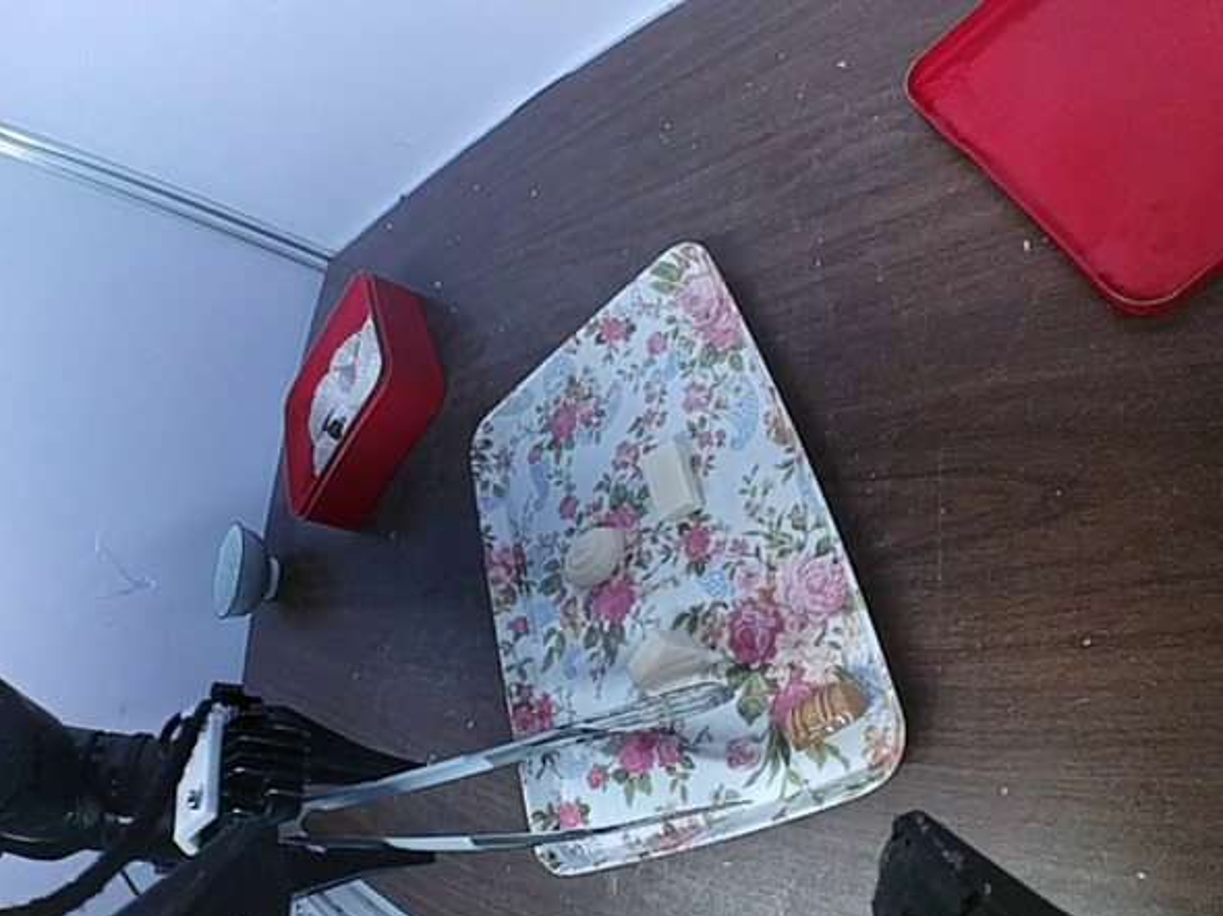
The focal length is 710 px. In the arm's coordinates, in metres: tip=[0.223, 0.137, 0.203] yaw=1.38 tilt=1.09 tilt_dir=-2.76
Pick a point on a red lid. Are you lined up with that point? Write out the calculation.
Red lid: at (1083, 102)
Spot straight below the gripper: (965, 788)
Gap right in the picture ≈ 0.139 m
Gap up in the picture ≈ 0.257 m
Picture right, in the arm's axes = (cos(yaw), sin(yaw)) = (cos(1.38), sin(1.38)) = (0.190, 0.982)
Picture up, in the arm's axes = (-sin(yaw), cos(yaw)) = (-0.982, 0.190)
Move = gap right × picture right + gap up × picture up = 0.139 × (0.190, 0.982) + 0.257 × (-0.982, 0.190) = (-0.226, 0.185) m
New position = tip + move = (0.223, 0.137) + (-0.226, 0.185) = (-0.003, 0.322) m
Length of the move = √((-0.226)² + 0.185²) = 0.292 m
Lined up (within 0.02 m)? 0.292 ≥ 0.02, so no
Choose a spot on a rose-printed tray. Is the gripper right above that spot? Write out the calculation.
Rose-printed tray: at (751, 579)
Spot straight below the gripper: (965, 788)
Gap right in the picture ≈ -0.083 m
Gap up in the picture ≈ 0.101 m
Picture right, in the arm's axes = (cos(yaw), sin(yaw)) = (cos(1.38), sin(1.38)) = (0.190, 0.982)
Picture up, in the arm's axes = (-sin(yaw), cos(yaw)) = (-0.982, 0.190)
Move = gap right × picture right + gap up × picture up = -0.083 × (0.190, 0.982) + 0.101 × (-0.982, 0.190) = (-0.115, -0.062) m
New position = tip + move = (0.223, 0.137) + (-0.115, -0.062) = (0.108, 0.075) m
Length of the move = √((-0.115)² + (-0.062)²) = 0.131 m
Lined up (within 0.02 m)? 0.131 ≥ 0.02, so no
